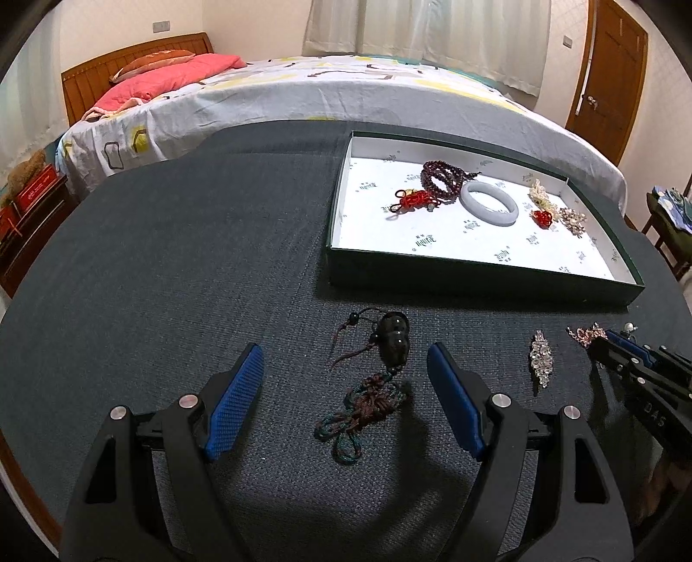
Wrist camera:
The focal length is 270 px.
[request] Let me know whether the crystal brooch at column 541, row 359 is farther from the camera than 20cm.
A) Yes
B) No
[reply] B
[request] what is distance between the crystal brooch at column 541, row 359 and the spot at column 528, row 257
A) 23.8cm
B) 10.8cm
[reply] B
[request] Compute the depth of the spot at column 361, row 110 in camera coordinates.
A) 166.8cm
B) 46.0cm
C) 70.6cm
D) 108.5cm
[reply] B
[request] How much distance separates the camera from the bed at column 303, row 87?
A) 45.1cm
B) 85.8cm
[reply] A
